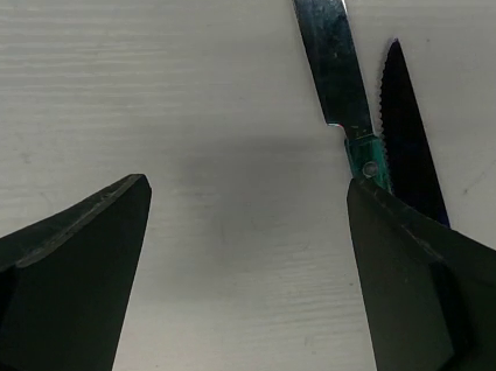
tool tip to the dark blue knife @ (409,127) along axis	3 cm
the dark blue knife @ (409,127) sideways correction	right 6 cm
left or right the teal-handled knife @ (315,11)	right
